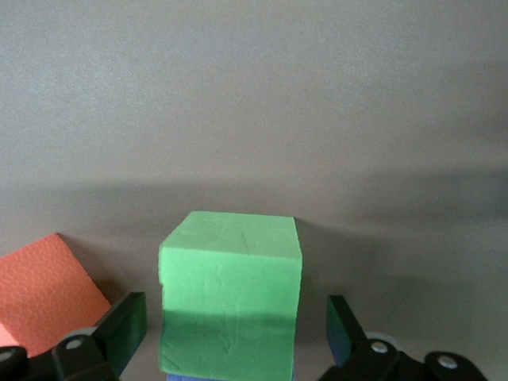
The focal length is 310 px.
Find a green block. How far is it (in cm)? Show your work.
Location: (230, 266)
Edges: (163, 293), (297, 300)
Span in pixels = sqrt((297 - 163)^2 + (300 - 293)^2) = 134 px
Actual span ≈ 5.4 cm
Distance = focal length * actual span / span in pixels = 310 * 5.4 / 134 = 12.5 cm
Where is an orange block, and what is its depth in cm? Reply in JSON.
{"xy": [50, 298], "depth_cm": 16.5}
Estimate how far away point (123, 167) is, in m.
0.178
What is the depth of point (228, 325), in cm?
12.5
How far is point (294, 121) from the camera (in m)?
0.165
